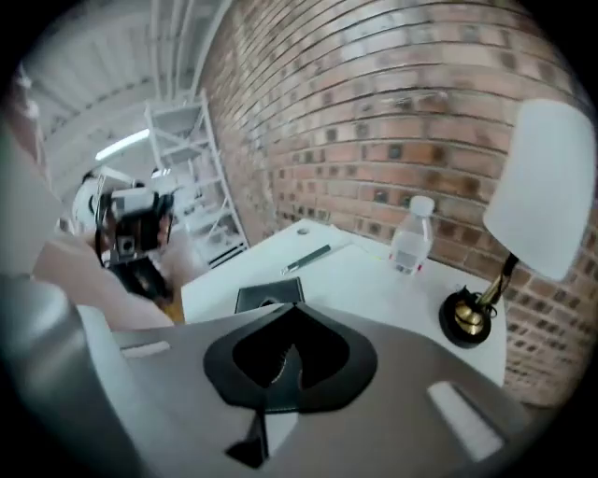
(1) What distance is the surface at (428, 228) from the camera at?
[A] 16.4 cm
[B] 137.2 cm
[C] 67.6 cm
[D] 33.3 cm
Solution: A
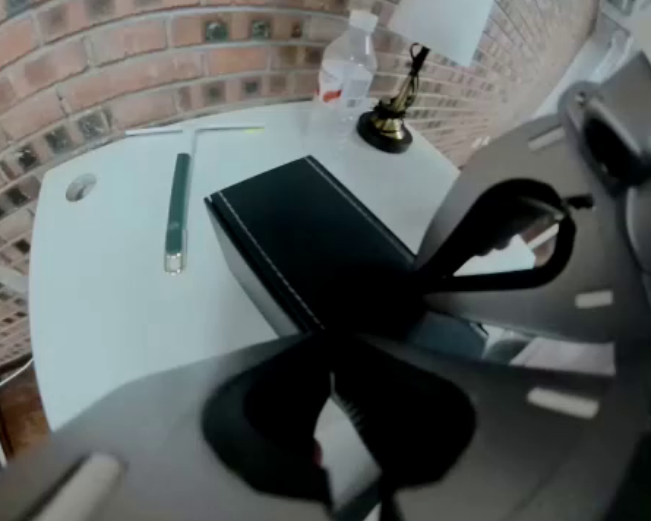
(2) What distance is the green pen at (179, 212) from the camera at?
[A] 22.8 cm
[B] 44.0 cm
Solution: A
